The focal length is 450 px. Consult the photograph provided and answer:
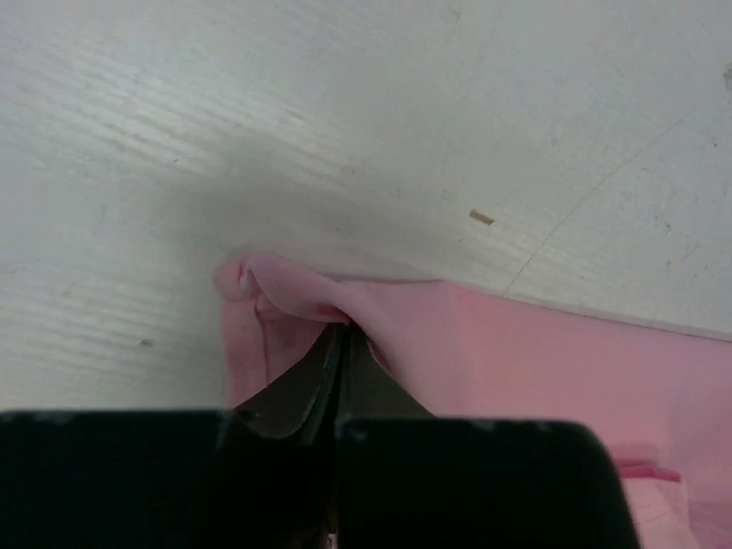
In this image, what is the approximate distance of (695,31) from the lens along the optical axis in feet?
0.558

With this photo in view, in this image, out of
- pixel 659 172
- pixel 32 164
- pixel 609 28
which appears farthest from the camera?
pixel 659 172

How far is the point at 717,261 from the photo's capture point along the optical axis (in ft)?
0.645

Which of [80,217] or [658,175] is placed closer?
[80,217]

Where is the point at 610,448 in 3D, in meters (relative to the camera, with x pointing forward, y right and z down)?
(0.196, 0.109, 0.075)

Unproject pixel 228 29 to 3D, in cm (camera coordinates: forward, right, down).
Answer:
(13.0, -3.9, -7.3)

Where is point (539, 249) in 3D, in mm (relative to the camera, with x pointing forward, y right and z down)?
(169, 66, -11)

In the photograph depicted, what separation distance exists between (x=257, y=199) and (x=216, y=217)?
0.046ft

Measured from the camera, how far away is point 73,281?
132 mm

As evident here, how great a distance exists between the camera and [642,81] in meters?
0.168

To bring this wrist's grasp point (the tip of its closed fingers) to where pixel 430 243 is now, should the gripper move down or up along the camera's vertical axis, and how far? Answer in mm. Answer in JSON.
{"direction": "up", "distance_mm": 30}

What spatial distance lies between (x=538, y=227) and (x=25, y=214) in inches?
6.52

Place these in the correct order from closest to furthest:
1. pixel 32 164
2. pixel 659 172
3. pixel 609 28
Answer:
pixel 32 164
pixel 609 28
pixel 659 172

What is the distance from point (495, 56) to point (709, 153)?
0.352 feet

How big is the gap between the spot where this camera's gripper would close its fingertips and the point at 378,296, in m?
0.016

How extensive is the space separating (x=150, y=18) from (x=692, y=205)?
21.2 cm

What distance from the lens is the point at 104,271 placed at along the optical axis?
0.134 meters

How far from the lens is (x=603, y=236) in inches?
6.95

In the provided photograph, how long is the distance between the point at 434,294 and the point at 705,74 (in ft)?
0.459

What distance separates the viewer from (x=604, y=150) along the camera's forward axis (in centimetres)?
16.8

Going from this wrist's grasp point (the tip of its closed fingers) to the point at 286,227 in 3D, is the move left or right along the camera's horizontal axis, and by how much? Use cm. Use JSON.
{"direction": "left", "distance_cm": 2.0}

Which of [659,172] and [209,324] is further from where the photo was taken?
[659,172]

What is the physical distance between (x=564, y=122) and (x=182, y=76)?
0.423ft

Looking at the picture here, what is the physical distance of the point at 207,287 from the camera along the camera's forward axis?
143 millimetres

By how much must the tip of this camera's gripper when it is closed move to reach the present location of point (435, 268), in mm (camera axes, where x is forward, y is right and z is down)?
(10, 30, -21)

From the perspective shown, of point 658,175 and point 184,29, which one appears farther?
point 658,175

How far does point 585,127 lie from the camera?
164 millimetres
